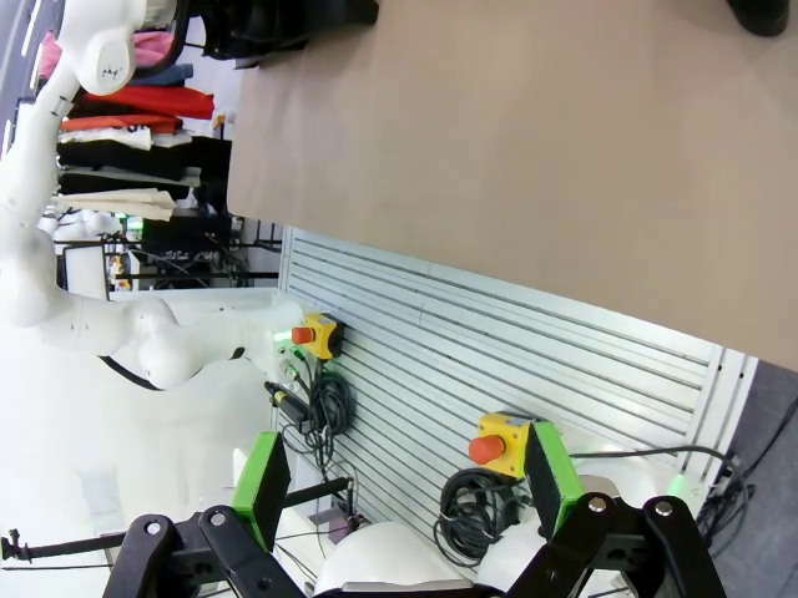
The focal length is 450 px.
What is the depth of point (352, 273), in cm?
93.5
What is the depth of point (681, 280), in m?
0.358
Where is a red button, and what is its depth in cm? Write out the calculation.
Location: (486, 449)
Endpoints: (469, 450), (504, 450)
Apparent size = 504 − 469 = 35 px
Actual size ≈ 4.8 cm
Distance = focal length × actual size ÷ apparent size = 450 × 4.8 ÷ 35 = 61.7 cm
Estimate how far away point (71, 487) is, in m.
1.602
